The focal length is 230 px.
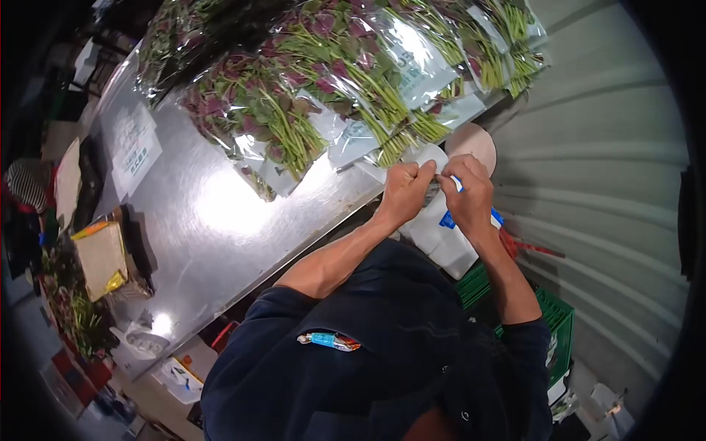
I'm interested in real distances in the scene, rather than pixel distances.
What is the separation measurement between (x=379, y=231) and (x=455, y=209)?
0.117 meters

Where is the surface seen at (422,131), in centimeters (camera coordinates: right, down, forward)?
(17.3, -21.3, 47.9)

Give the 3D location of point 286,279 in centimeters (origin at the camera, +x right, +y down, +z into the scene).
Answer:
(-9.4, 8.6, 33.3)

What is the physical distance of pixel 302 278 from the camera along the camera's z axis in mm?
325

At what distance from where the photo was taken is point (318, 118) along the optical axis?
18.47 inches

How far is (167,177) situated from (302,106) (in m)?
0.461

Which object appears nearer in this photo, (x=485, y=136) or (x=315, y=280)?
(x=315, y=280)

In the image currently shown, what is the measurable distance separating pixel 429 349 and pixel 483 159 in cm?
96.8

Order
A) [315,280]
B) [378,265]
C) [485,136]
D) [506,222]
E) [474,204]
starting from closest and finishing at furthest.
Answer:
[474,204] < [315,280] < [378,265] < [485,136] < [506,222]

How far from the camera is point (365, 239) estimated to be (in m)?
0.315

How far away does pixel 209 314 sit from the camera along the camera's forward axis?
22.61 inches

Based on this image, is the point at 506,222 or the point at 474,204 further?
the point at 506,222

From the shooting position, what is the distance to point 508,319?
28.2 centimetres

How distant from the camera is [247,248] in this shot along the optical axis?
1.777 ft

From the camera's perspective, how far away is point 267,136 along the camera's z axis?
44.7 centimetres

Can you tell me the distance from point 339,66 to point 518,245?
1438mm

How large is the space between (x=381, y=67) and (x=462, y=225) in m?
0.342

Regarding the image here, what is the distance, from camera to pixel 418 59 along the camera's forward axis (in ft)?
1.216

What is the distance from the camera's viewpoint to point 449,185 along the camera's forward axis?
0.314m

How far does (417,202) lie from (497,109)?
32.46 inches

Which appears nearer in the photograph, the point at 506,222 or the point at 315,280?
the point at 315,280

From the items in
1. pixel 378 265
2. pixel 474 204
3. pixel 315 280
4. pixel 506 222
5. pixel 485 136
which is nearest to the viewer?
pixel 474 204

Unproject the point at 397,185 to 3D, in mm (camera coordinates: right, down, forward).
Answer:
(69, -52, 306)
